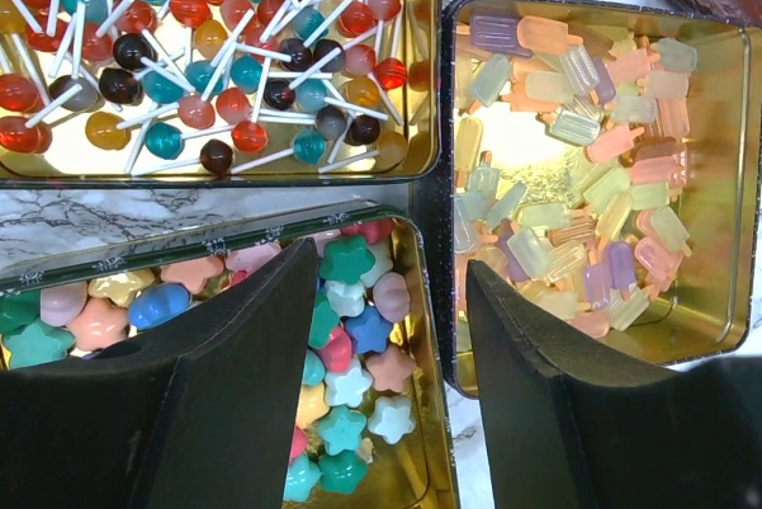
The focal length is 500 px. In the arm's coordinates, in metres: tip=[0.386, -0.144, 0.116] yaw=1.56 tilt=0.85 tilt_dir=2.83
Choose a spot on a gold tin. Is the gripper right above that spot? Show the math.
Gold tin: at (700, 319)
Where the gripper would land: (344, 244)
Gap right in the picture ≈ 0.208 m
Gap up in the picture ≈ -0.055 m
Picture right, in the arm's axes = (cos(yaw), sin(yaw)) = (cos(1.56), sin(1.56)) = (0.011, 1.000)
Picture up, in the arm's axes = (-sin(yaw), cos(yaw)) = (-1.000, 0.011)
Move = gap right * picture right + gap up * picture up = 0.208 * (0.011, 1.000) + (-0.055) * (-1.000, 0.011) = (0.057, 0.207) m
New position = tip + move = (0.386, -0.144) + (0.057, 0.207) = (0.443, 0.063) m
Distance to move = sqrt(0.057^2 + 0.207^2) = 0.215 m
Lined up (within 0.02 m)? 0.215 >= 0.02, so no
